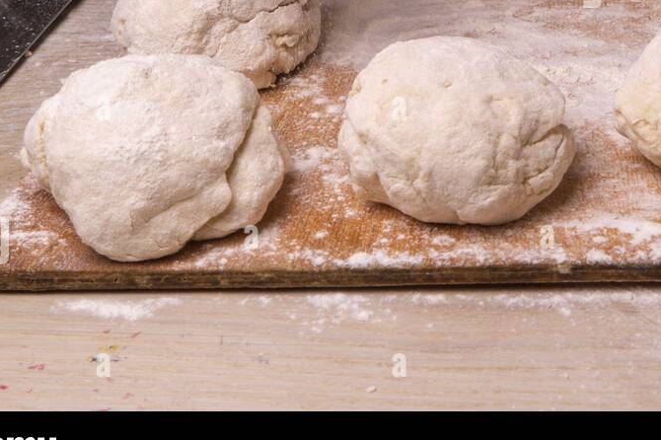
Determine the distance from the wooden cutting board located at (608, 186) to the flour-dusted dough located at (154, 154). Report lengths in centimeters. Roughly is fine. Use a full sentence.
The Euclidean distance from the wooden cutting board located at (608, 186) to the flour-dusted dough located at (154, 154) measures 18 cm.
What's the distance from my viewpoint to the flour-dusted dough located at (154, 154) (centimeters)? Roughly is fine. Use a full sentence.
The flour-dusted dough located at (154, 154) appears at a camera distance of 65 cm.
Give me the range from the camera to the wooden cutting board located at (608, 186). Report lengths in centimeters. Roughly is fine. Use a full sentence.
From where the picture was taken, the wooden cutting board located at (608, 186) is about 69 cm away.
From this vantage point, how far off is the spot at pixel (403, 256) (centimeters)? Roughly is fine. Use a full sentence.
The camera's distance to the spot at pixel (403, 256) comes out to 64 cm.
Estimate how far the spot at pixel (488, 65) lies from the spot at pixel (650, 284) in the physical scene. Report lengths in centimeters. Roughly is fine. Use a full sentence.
Going straight from the spot at pixel (650, 284) to the spot at pixel (488, 65) covers 11 cm.
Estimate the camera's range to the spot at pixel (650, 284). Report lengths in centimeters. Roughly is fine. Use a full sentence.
Looking through the camera, the spot at pixel (650, 284) is about 64 cm away.
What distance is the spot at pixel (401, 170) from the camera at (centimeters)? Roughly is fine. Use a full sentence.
The camera is separated from the spot at pixel (401, 170) by 65 cm.
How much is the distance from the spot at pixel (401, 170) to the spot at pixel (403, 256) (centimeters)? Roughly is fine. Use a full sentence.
Between the spot at pixel (401, 170) and the spot at pixel (403, 256), the distance is 3 cm.
